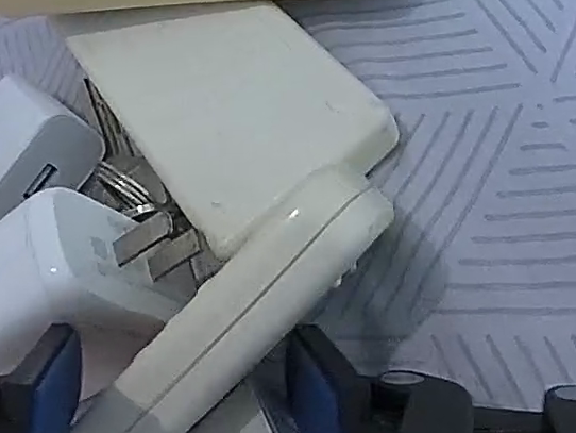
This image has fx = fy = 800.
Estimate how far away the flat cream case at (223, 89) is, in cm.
20.9
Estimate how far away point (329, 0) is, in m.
0.224
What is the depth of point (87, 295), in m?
0.164
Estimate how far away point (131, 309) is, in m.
0.171
